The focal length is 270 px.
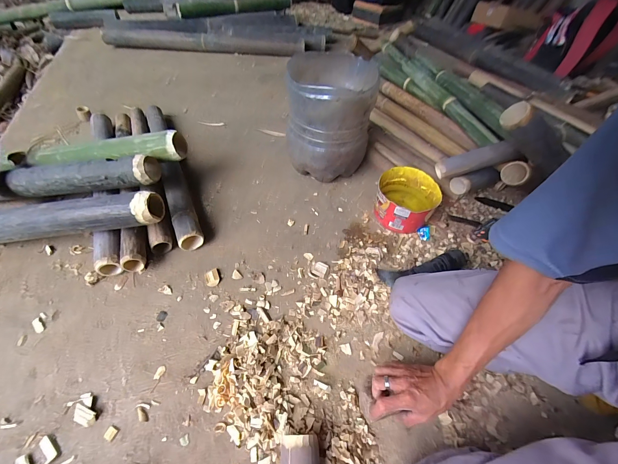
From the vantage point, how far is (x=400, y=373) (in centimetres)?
43.5

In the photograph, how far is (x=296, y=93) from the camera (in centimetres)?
61.2

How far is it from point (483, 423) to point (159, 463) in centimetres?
52.5

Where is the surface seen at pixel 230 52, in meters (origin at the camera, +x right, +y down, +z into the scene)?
(-0.384, -0.878, 1.303)

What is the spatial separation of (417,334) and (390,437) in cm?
17.2

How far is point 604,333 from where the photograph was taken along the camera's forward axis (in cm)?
34.7

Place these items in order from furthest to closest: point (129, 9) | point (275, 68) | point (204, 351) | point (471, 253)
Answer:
1. point (129, 9)
2. point (275, 68)
3. point (471, 253)
4. point (204, 351)

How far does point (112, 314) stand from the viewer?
531 millimetres

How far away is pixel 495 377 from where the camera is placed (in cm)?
49.2

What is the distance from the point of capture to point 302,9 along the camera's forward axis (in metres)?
1.553

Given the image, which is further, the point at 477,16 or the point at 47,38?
the point at 47,38

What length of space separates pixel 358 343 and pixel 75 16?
2100mm

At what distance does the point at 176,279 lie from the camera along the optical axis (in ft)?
1.927

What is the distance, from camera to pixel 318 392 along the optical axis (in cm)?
47.1

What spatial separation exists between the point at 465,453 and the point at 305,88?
0.703 metres

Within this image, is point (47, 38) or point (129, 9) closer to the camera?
point (129, 9)

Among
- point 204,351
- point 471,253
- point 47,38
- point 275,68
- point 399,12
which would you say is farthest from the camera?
point 47,38

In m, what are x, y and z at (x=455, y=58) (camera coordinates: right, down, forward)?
(0.656, -0.772, 1.186)

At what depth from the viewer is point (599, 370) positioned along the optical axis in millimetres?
361

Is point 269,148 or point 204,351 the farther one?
point 269,148

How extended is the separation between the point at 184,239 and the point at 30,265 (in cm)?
33.2

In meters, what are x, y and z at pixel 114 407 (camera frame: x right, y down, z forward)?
(-0.320, 0.290, 0.439)

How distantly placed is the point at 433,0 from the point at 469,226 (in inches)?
52.97
